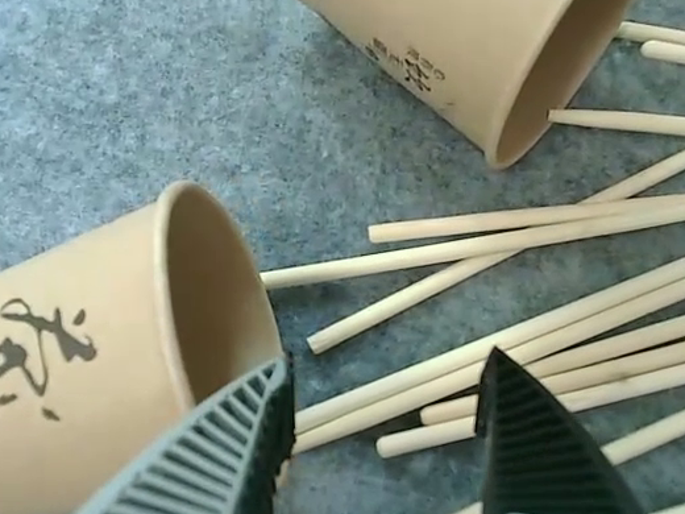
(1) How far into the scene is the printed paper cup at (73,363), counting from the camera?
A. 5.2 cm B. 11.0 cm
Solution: B
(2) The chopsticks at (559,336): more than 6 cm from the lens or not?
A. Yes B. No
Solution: A
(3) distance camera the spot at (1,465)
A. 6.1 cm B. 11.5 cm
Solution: B
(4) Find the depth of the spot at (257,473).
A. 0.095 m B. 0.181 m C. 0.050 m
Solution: A
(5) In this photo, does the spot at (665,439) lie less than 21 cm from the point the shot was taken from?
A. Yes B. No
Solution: A
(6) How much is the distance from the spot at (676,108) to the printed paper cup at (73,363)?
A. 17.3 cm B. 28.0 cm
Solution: A
